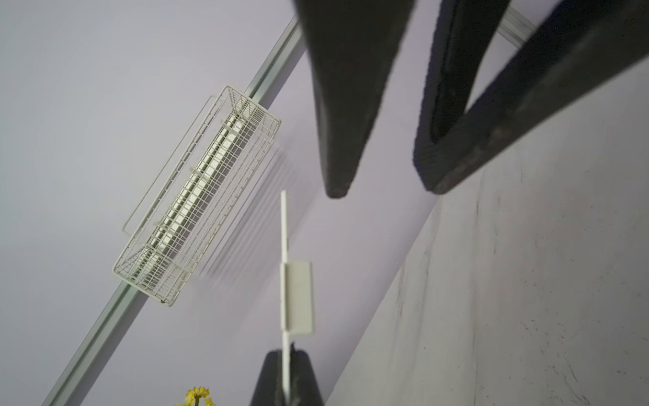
How far does pixel (198, 307) lie from the point of view of this shot in m?
Answer: It's 0.559m away.
Depth to pixel (174, 310), please. Use m.
Answer: Somewhere near 0.550m.
Find the distance between pixel (501, 260) and the camera. Use m.
Answer: It's roughly 0.426m from the lens.
What is the true 3D distance from pixel (117, 334) to pixel (198, 307) in m?
Answer: It's about 0.139m.
I want to know how far pixel (586, 233) is from the camera. Use m.
Answer: I'd say 0.352m.
